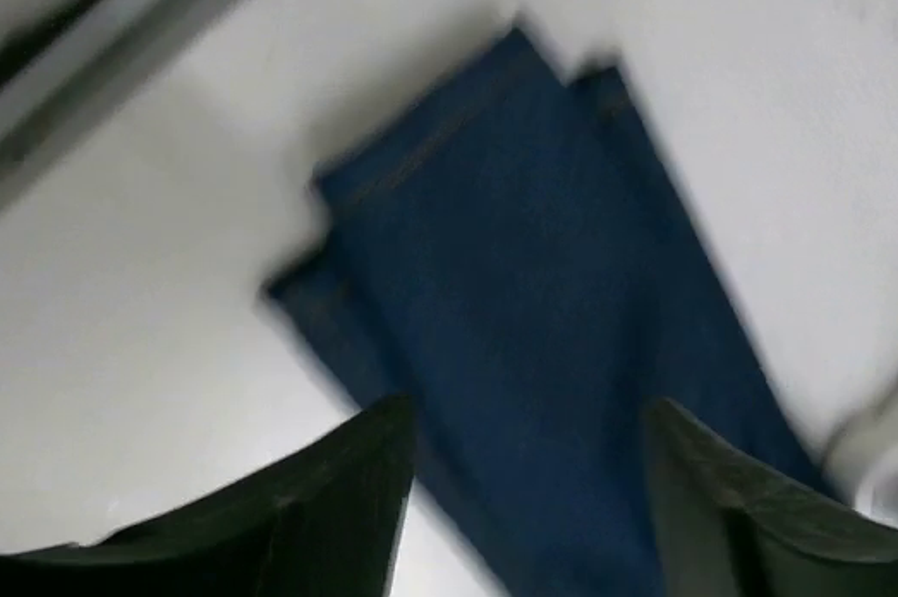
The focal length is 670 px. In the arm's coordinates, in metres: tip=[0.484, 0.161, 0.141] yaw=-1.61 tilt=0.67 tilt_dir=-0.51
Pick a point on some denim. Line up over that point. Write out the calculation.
Denim: at (509, 273)
Where the gripper would land: (426, 288)
Gap right in the image: about 0.033 m
Gap up in the image: about 0.003 m
Image right, in the arm's axes = (cos(yaw), sin(yaw)) = (cos(-1.61), sin(-1.61)) = (-0.039, -0.999)
Image up, in the arm's axes = (-sin(yaw), cos(yaw)) = (0.999, -0.039)
Move = gap right * image right + gap up * image up = 0.033 * (-0.039, -0.999) + 0.003 * (0.999, -0.039) = (0.002, -0.033) m
Target = tip + move = (0.484, 0.161) + (0.002, -0.033) = (0.486, 0.128) m
Length of the move = sqrt(0.002^2 + (-0.033)^2) = 0.033 m
Lined up to begin with (within 0.02 m)? 0.033 >= 0.02, so no
